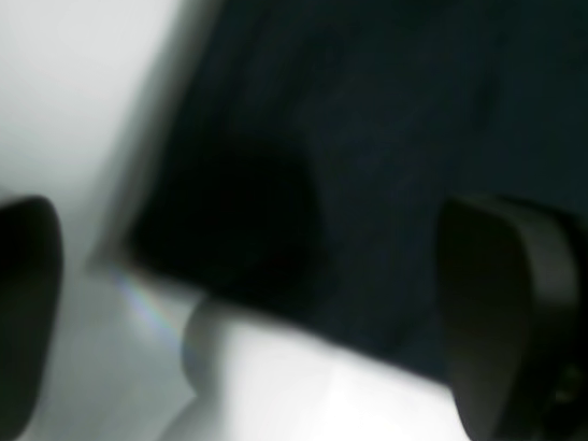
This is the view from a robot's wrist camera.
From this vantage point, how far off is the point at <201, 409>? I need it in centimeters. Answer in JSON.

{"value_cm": 12.5}

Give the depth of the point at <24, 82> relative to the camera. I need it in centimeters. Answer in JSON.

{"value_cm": 12.2}

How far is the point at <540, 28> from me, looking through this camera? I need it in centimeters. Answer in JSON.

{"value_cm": 17.4}

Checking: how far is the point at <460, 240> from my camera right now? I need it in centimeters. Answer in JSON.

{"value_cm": 9.1}

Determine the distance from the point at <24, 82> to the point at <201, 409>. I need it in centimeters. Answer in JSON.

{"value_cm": 8.0}

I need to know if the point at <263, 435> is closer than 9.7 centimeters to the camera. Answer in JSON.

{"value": false}

